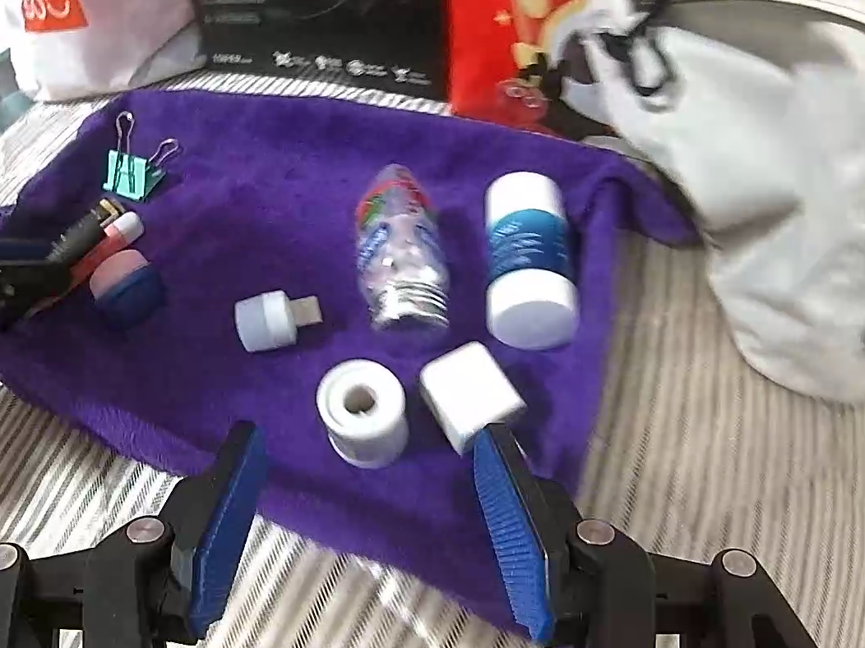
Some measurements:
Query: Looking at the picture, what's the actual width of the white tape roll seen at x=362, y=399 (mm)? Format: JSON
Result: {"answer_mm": 28}
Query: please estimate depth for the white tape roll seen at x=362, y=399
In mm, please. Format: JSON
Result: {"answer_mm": 176}
